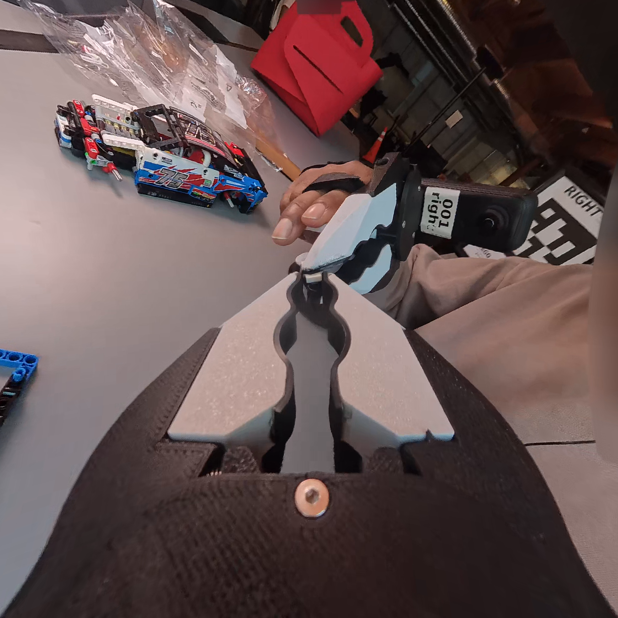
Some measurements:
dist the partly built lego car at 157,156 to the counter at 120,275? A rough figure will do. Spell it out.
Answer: one hundred sixty millimetres
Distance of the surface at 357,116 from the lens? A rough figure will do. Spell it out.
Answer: two thousand seven hundred eighty millimetres
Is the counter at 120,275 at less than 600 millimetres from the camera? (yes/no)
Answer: yes
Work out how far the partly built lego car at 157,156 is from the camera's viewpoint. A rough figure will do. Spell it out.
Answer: three hundred thirty-seven millimetres
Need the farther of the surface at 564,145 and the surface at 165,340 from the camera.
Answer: the surface at 564,145
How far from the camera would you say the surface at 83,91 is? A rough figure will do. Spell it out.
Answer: three hundred eighty-two millimetres
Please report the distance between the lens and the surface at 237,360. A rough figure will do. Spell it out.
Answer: eighty-four millimetres
